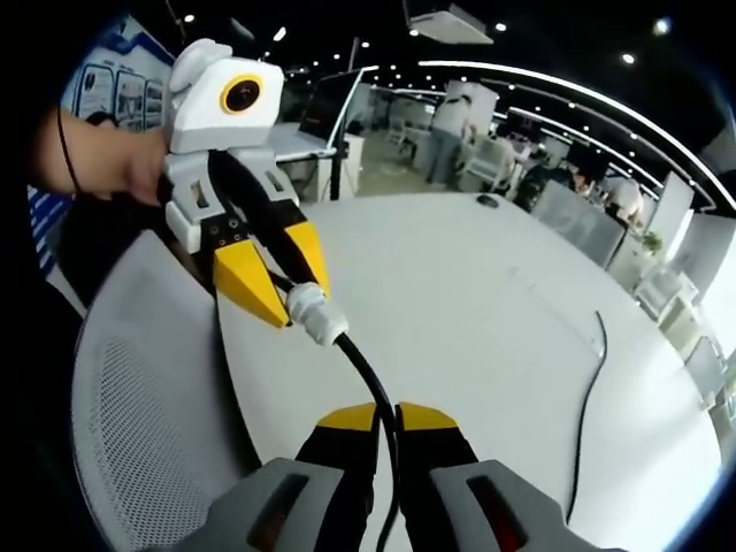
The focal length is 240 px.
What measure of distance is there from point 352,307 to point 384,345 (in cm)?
8.1

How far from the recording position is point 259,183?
13.1 cm

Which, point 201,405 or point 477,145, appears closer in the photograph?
point 201,405

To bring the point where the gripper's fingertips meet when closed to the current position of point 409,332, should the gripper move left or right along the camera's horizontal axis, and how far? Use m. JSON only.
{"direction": "right", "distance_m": 0.041}

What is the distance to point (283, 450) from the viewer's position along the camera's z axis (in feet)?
0.639

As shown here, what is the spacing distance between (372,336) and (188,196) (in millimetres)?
279

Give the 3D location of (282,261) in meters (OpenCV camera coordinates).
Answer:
(-0.056, -0.014, 0.134)

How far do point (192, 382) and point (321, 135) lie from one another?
25.48 inches

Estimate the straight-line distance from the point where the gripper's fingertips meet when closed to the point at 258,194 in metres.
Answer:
0.143

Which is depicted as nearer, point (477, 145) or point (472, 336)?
point (472, 336)

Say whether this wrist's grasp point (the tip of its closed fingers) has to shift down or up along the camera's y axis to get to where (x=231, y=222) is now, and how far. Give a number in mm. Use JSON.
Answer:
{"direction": "up", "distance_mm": 94}

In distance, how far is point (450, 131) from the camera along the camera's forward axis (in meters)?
2.937

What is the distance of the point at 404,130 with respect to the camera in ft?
13.283

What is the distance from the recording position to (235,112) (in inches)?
3.86

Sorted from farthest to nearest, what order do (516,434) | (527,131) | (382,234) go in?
(527,131)
(382,234)
(516,434)

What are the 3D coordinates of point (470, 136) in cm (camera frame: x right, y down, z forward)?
(136.6, -222.2, 291.9)

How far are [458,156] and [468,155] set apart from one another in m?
0.395

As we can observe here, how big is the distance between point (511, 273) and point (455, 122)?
342.3 cm

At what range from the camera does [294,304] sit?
0.346 feet

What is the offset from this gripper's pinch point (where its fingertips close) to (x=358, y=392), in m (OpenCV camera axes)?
(-0.028, 0.062, 0.138)

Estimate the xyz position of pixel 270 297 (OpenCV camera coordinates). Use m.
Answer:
(-0.050, 0.005, 0.105)

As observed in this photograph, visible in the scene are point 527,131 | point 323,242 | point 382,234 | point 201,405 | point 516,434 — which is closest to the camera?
point 201,405

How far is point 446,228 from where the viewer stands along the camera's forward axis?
631 millimetres

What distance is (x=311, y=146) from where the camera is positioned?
56.3 centimetres

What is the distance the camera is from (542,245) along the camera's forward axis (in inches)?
27.54

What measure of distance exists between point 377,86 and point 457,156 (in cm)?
315.1

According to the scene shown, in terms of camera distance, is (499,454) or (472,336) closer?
(499,454)
